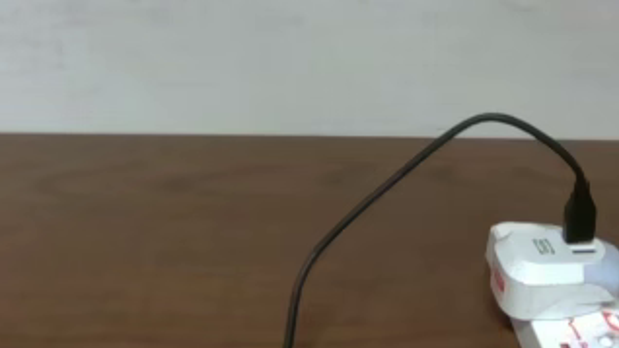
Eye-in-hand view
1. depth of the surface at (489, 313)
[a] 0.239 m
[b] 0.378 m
[b] 0.378 m
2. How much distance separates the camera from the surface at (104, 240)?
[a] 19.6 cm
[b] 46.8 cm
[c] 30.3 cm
[b] 46.8 cm
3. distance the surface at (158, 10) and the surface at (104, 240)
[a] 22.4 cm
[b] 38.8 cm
[a] 22.4 cm
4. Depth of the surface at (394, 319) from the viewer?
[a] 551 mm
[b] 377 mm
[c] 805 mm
[b] 377 mm
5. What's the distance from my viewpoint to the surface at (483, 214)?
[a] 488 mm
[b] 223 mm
[a] 488 mm
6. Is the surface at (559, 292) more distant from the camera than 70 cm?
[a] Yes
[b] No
[b] No
